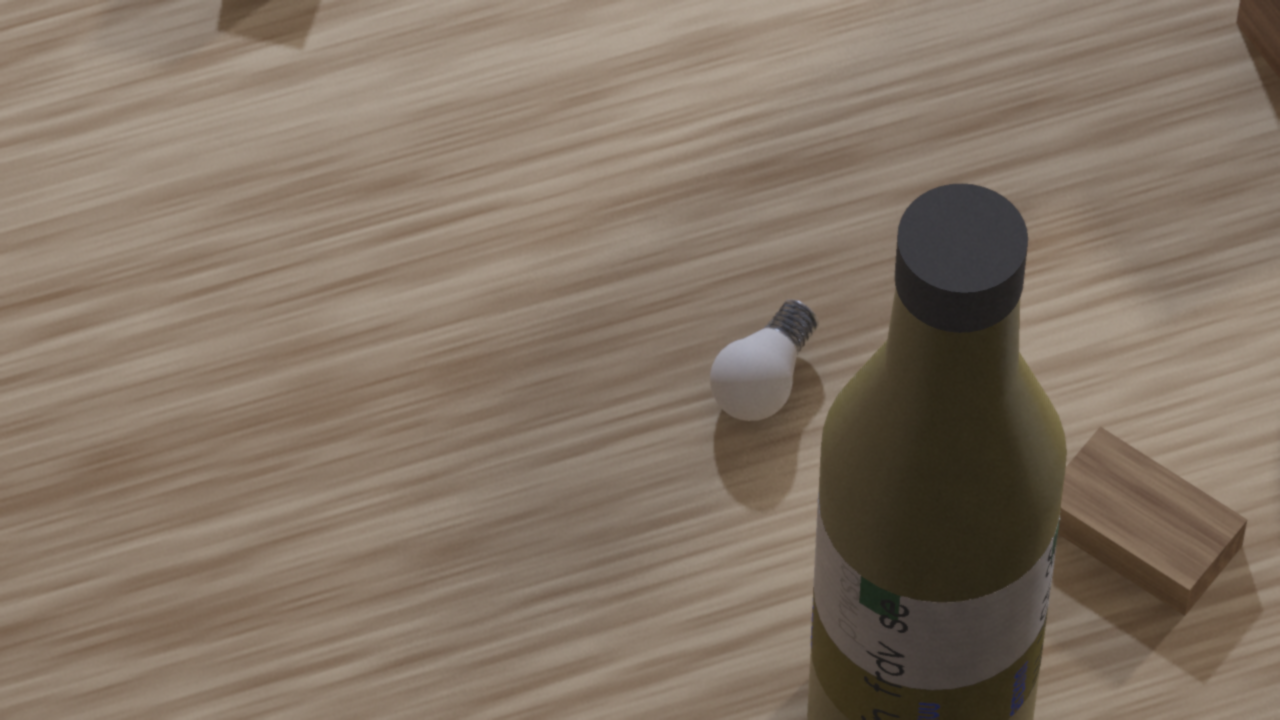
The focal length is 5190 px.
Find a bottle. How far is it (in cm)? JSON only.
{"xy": [939, 487], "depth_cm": 123.6}
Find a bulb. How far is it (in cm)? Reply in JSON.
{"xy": [762, 364], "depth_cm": 141.4}
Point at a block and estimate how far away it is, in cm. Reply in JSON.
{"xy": [1146, 521], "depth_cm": 139.7}
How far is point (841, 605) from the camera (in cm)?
129.3
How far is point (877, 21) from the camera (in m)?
1.503
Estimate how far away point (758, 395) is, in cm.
141.4
